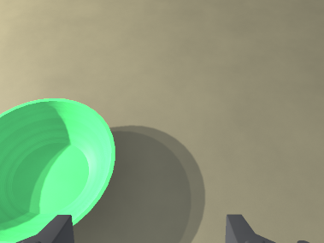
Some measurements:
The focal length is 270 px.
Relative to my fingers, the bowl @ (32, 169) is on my left.
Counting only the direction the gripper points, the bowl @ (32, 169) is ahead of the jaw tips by 0.132 m.
